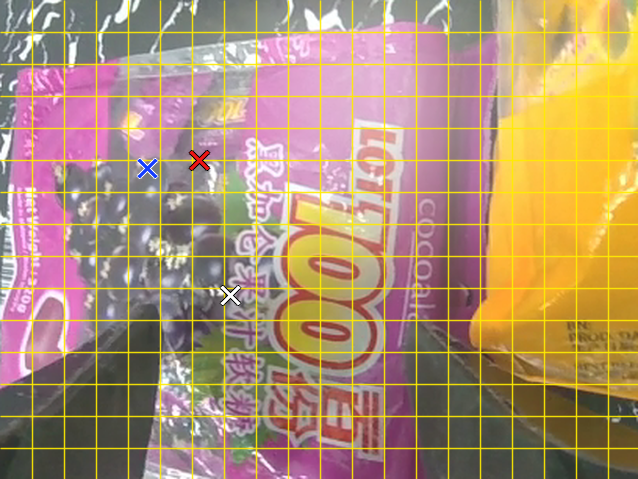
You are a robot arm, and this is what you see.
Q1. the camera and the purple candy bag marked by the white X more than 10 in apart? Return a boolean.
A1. False

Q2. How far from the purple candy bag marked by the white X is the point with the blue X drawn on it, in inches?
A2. 1.9

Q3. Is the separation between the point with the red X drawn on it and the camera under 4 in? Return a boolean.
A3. False

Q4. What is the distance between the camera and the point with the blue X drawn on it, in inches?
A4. 6.6

